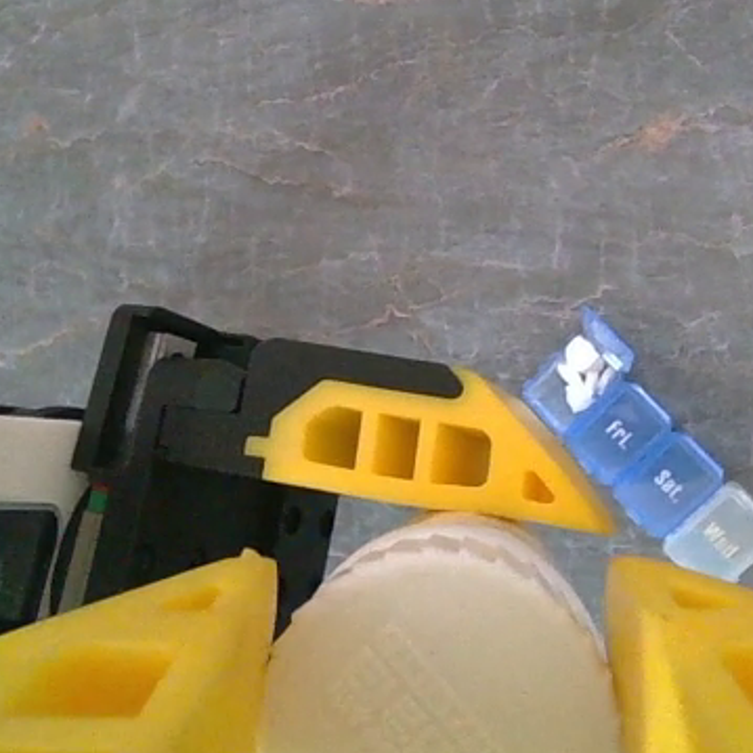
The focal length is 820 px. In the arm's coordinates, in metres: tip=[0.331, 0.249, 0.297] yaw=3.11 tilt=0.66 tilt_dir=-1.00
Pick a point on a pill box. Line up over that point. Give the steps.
Pill box: pixel (672, 479)
Going straight down, the gripper lands at: (448, 595)
Gap right in the picture ≈ -0.012 m, after correcting for the viewing angle (in raw pixels, the point is right of the landing spot)
Gap up in the picture ≈ -0.025 m, after correcting for the viewing angle (in raw pixels, the point is above the landing spot)
Picture right, in the arm's axes = (cos(yaw), sin(yaw)) = (cos(3.11), sin(3.11)) = (-1.000, 0.032)
Picture up, in the arm's axes = (-sin(yaw), cos(yaw)) = (-0.032, -1.000)
Move = gap right × picture right + gap up × picture up = -0.012 × (-1.000, 0.032) + (-0.025) × (-0.032, -1.000) = (0.013, 0.025) m
New position = tip + move = (0.331, 0.249) + (0.013, 0.025) = (0.344, 0.274) m
Length of the move = √(0.013² + 0.025²) = 0.028 m
Lined up before moving (within 0.02 m)? 0.028 ≥ 0.02, so no
